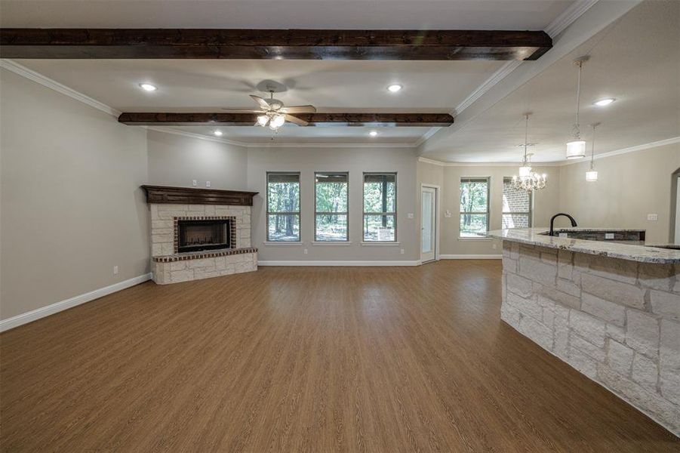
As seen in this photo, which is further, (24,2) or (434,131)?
(434,131)

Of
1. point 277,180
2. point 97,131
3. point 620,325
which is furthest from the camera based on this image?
point 277,180

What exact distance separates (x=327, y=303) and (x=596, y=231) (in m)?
3.99

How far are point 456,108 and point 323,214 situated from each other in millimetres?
3632

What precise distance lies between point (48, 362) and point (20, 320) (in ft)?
4.30

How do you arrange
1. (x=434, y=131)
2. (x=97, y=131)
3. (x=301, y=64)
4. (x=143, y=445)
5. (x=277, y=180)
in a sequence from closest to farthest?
(x=143, y=445) < (x=301, y=64) < (x=97, y=131) < (x=434, y=131) < (x=277, y=180)

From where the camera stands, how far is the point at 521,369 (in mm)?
2344

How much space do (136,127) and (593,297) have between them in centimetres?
667

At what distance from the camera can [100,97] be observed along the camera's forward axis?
393 cm

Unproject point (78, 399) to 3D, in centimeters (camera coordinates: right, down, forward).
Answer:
(-187, 124, 195)

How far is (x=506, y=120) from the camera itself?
3.91m

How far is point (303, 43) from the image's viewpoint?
241 centimetres

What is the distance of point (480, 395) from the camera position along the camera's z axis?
2.00m

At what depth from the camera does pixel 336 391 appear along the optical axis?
204cm

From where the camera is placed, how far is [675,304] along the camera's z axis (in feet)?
5.53

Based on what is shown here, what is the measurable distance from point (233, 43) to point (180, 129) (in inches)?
143

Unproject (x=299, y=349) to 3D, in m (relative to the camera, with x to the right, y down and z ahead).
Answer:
(-0.40, 1.19, 2.65)

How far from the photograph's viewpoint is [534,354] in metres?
2.59

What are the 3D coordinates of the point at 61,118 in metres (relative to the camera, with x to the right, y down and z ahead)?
(-3.67, -1.43, 3.59)

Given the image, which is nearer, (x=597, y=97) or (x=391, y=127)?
(x=597, y=97)

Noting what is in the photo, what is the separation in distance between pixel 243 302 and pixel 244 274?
1882 millimetres

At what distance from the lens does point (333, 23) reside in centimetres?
236
